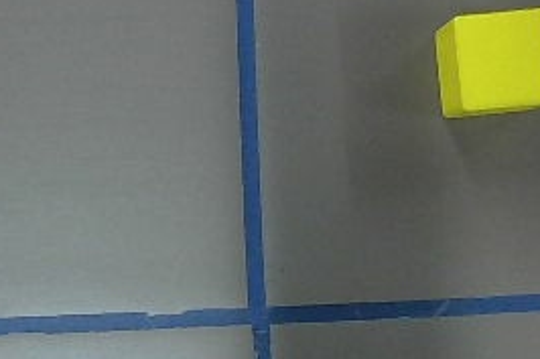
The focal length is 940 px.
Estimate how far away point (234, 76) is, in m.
0.529
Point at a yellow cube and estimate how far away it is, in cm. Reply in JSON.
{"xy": [494, 53], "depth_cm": 48.2}
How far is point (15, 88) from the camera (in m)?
0.526
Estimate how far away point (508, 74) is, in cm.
48.2
